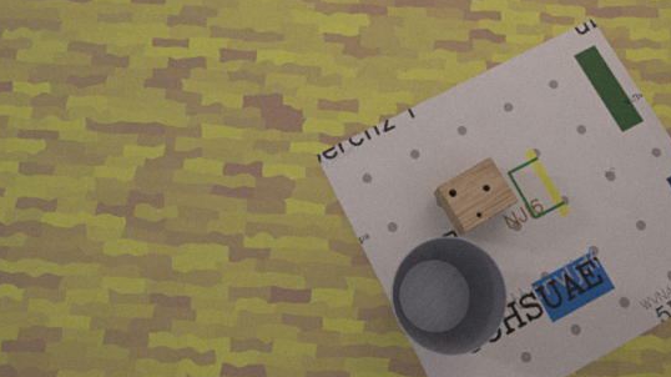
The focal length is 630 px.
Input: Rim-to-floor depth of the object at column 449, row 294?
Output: approximately 109 mm
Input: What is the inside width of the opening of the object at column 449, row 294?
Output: approximately 97 mm
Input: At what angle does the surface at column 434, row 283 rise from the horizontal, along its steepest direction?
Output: approximately 0°
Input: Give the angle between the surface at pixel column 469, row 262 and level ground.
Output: approximately 82°
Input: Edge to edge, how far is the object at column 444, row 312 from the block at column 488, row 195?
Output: approximately 24 mm
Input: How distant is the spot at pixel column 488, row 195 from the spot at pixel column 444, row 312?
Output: approximately 128 mm
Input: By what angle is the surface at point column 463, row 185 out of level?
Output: approximately 1°
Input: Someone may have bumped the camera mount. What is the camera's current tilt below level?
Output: approximately 80°
